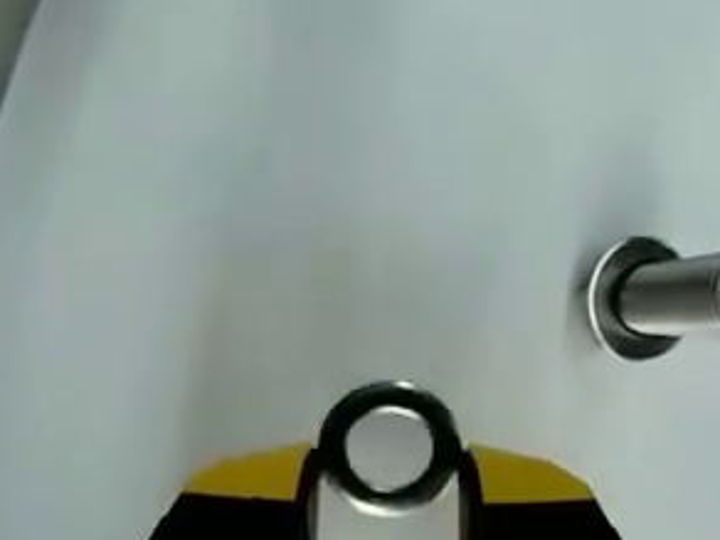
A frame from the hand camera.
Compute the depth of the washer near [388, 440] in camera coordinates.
~149 mm
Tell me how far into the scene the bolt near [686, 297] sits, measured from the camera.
~101 mm
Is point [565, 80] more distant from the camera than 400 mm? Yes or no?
No
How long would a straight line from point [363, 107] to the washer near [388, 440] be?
~101 mm
